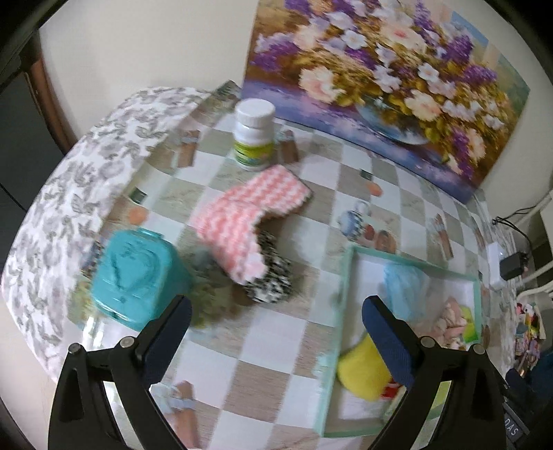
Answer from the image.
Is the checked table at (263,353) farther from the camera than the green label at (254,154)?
No

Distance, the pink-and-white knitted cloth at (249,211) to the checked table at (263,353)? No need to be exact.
16 centimeters

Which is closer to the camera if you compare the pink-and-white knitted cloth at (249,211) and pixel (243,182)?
The pink-and-white knitted cloth at (249,211)

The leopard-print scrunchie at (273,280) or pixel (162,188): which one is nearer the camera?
The leopard-print scrunchie at (273,280)

